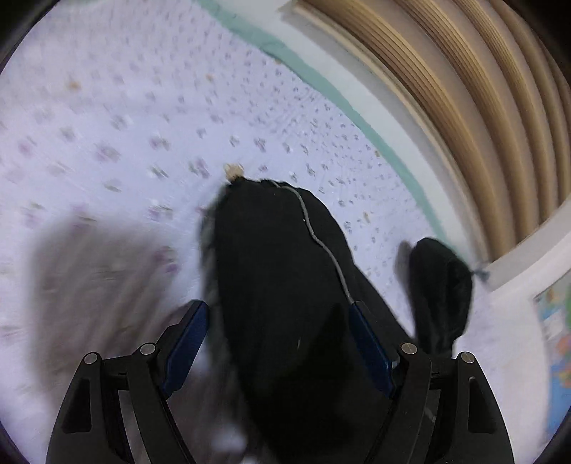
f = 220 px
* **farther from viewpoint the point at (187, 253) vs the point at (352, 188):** the point at (352, 188)
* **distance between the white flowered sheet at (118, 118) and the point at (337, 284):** 22.1 centimetres
